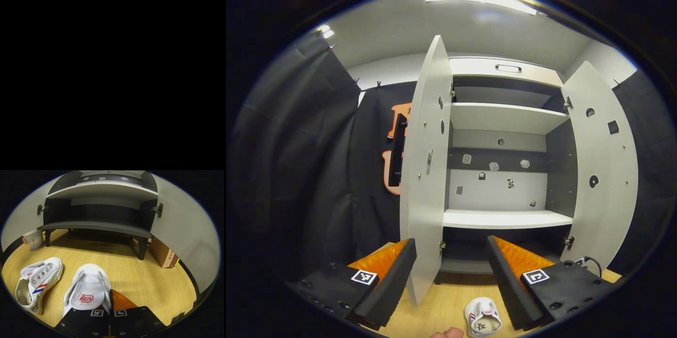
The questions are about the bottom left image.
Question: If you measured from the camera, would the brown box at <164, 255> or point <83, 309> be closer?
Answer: Point <83, 309>, I think.

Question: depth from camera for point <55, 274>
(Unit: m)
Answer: Around 0.145 meters.

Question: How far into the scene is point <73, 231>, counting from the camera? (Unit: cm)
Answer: It's roughly 49.3 centimeters from the lens.

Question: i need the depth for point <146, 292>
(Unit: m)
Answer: It's roughly 0.177 meters from the lens.

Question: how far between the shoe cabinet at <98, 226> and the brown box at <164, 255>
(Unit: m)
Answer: It's about 0.292 meters.

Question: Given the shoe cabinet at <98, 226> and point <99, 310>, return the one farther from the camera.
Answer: The shoe cabinet at <98, 226>, I'd say.

